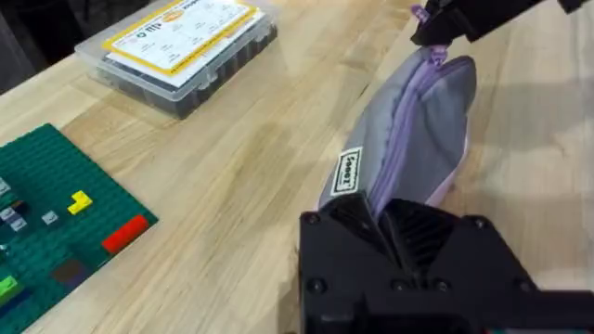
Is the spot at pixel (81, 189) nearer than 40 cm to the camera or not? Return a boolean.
true
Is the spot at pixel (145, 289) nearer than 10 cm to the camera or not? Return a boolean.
false
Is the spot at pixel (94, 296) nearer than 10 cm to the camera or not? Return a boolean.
false
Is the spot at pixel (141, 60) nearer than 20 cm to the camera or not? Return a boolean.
false
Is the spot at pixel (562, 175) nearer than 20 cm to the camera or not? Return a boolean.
false
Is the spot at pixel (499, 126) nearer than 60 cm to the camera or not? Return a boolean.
true
